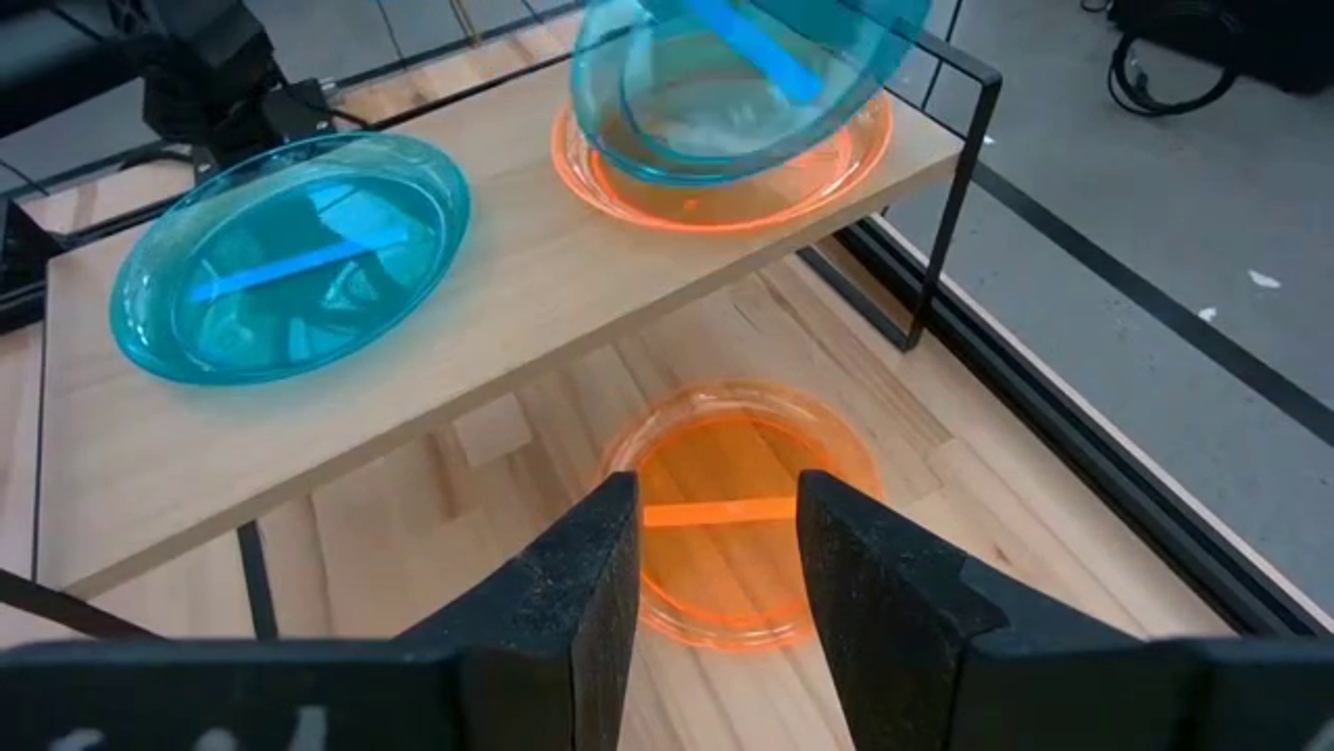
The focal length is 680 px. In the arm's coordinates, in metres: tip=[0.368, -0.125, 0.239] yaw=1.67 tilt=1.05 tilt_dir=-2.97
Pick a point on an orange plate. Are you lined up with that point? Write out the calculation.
Orange plate: at (747, 205)
Spot straight below the gripper: below the image
Gap right in the image ≈ 0.015 m
Gap up in the image ≈ 0.193 m
Image right, in the arm's axes = (cos(yaw), sin(yaw)) = (cos(1.67), sin(1.67)) = (-0.099, 0.995)
Image up, in the arm's axes = (-sin(yaw), cos(yaw)) = (-0.995, -0.099)
Move = gap right × image right + gap up × image up = 0.015 × (-0.099, 0.995) + 0.193 × (-0.995, -0.099) = (-0.194, -0.004) m
Goal = tip + move = (0.368, -0.125) + (-0.194, -0.004) = (0.174, -0.129) m
Distance to move = √((-0.194)² + (-0.004)²) = 0.194 m
Lined up (within 0.02 m)? 0.194 ≥ 0.02, so no
